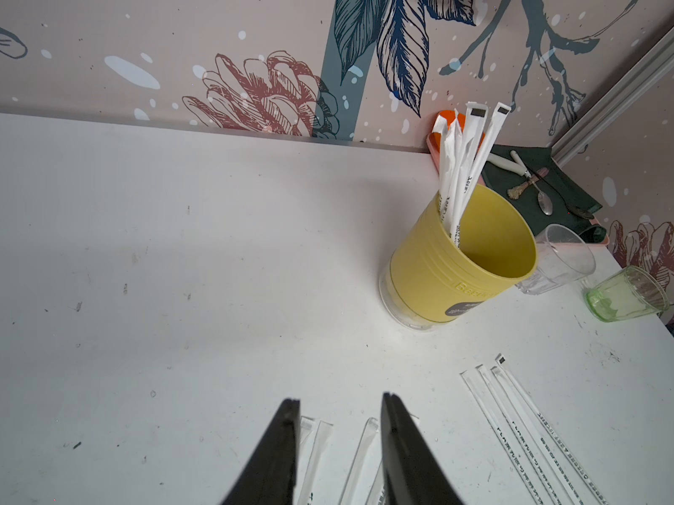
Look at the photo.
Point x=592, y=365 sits 17 inches from the camera.
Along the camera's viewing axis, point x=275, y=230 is 16 inches out.
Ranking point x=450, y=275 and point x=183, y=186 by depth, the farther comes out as point x=183, y=186.
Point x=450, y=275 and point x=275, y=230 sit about 9 inches from each other.
